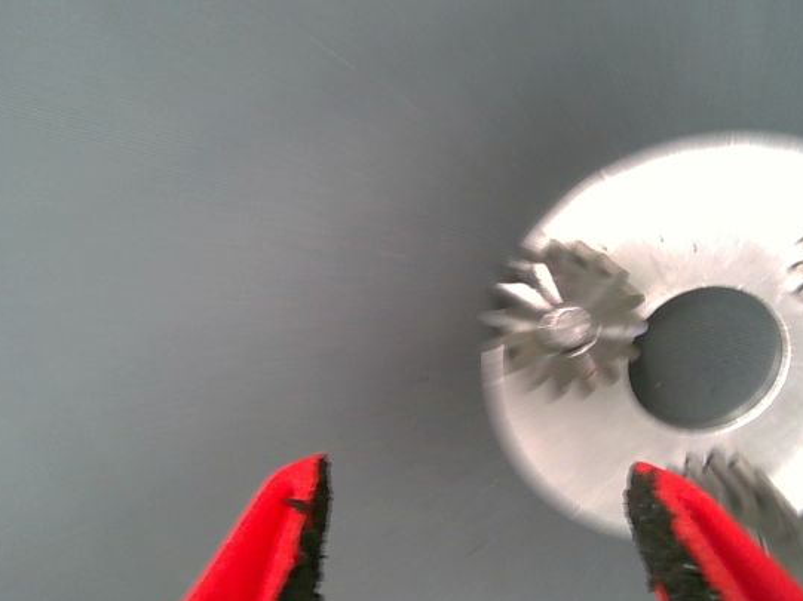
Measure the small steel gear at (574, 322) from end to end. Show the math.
True size ≈ 5.0 cm
Edges: (503, 281), (631, 356)
Size in pixels = √((631 - 503)² + (356 - 281)²) = 148 px
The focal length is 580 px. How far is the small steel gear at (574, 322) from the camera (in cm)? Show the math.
Distance from the camera = focal length · true size / size in pixels = 580 · 5.0 / 148 = 19.6 cm
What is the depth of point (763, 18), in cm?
16.8
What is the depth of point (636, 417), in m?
0.203
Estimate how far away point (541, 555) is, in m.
0.229
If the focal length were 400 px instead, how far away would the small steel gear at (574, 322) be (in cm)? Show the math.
Distance from the camera = focal length · true size / size in pixels = 400 · 5.0 / 148 = 13.5 cm
